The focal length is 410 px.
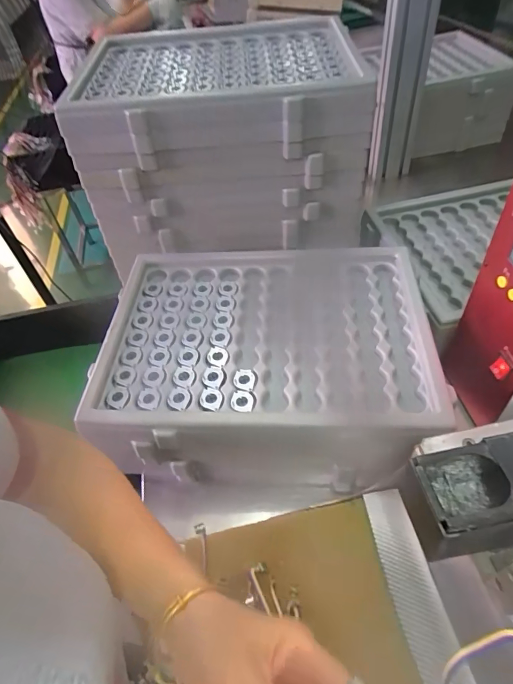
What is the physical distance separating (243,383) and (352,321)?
161mm

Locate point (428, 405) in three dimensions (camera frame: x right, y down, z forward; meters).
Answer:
(0.180, 0.067, 0.430)

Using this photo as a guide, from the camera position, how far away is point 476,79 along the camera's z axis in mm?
970

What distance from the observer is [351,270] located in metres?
0.580

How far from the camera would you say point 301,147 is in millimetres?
538

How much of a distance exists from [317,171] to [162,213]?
0.236 m

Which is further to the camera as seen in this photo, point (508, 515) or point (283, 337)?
point (283, 337)

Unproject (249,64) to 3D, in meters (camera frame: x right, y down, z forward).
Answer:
(-0.010, -0.397, 0.588)

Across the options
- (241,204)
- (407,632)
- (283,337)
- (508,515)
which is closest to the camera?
(508,515)

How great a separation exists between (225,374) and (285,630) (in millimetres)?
277

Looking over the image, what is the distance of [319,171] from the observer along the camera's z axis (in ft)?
1.888

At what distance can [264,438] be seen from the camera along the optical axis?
1.435ft

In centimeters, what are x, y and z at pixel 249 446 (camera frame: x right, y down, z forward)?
(-0.7, 11.5, 45.2)

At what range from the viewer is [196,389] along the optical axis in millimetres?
468

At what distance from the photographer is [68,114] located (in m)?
0.508

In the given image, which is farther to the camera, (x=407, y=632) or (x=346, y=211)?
(x=346, y=211)

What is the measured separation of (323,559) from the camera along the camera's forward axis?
40.3 centimetres

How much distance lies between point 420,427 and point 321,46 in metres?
0.615

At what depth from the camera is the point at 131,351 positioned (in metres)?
0.510

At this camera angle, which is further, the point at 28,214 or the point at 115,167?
the point at 28,214

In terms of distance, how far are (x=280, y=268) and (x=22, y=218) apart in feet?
5.641

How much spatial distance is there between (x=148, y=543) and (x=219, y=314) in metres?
0.304

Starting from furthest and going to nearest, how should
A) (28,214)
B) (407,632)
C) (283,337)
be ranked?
(28,214)
(283,337)
(407,632)
